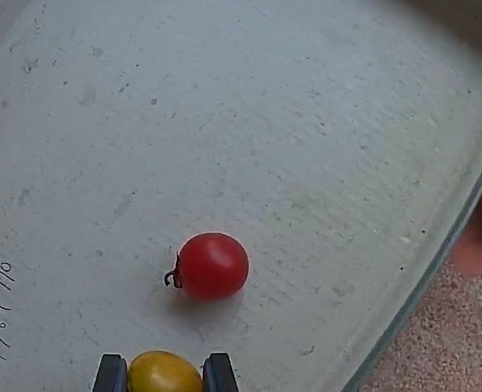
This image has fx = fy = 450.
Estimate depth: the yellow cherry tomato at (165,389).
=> 10.8cm
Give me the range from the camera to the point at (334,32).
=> 16.6cm
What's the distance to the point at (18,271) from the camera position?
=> 16.0cm
